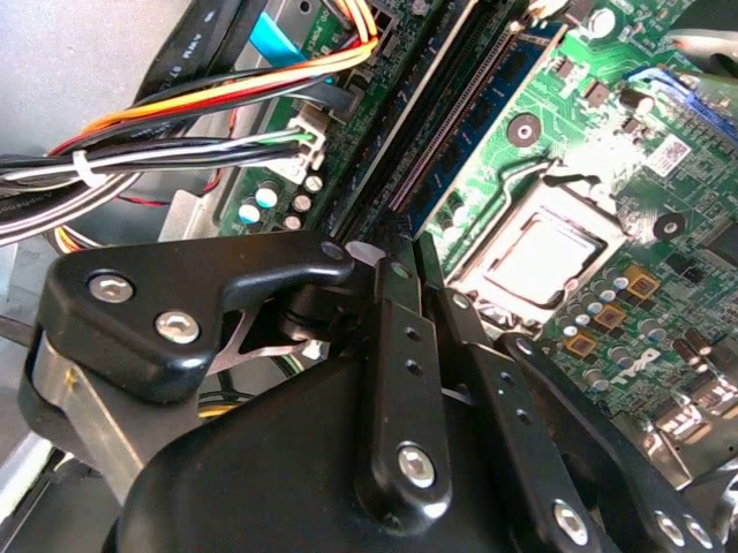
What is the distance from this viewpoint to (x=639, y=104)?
145mm

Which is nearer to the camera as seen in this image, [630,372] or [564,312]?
[564,312]

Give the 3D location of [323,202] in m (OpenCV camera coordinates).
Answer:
(-0.016, -0.026, 0.167)

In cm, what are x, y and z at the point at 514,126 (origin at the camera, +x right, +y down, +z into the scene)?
(5.2, -5.1, 15.9)

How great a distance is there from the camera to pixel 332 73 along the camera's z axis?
0.387 ft

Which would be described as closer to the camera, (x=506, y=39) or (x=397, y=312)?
(x=397, y=312)

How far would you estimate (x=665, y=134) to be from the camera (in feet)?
0.53

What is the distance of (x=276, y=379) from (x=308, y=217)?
0.10 m

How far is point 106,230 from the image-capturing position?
0.647ft

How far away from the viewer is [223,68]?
10.9cm

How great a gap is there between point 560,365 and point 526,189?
96mm

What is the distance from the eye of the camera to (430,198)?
160 mm

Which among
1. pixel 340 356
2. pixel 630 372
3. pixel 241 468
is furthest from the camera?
pixel 630 372

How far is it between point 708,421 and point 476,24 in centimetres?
22.2

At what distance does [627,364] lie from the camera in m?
0.21

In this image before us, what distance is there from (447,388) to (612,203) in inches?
4.46

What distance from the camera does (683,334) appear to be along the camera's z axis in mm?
209

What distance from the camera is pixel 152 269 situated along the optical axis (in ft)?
0.27

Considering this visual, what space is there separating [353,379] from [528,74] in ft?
0.34

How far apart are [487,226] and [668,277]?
0.09m

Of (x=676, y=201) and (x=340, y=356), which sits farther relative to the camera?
(x=676, y=201)

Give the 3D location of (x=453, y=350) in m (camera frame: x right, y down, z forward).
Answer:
(0.021, 0.019, 0.111)

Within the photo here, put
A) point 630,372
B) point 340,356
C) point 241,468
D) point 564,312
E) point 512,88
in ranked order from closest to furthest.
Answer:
point 241,468, point 340,356, point 512,88, point 564,312, point 630,372
